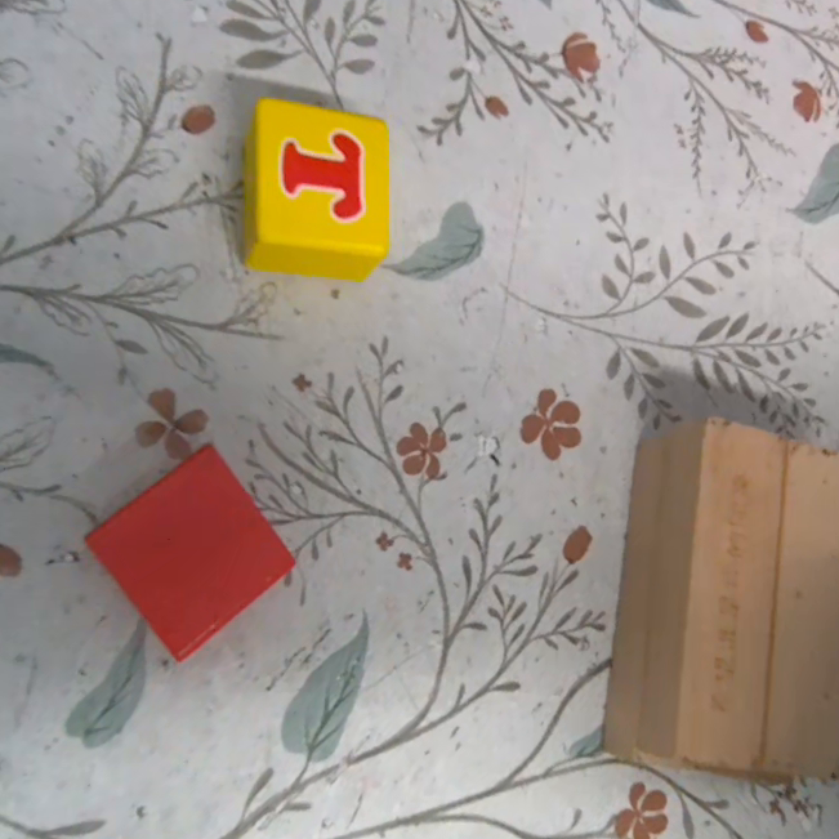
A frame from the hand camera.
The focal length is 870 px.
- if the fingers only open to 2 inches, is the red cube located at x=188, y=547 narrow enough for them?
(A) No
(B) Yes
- (B)
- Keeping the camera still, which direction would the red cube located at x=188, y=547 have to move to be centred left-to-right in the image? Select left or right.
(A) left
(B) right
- (B)
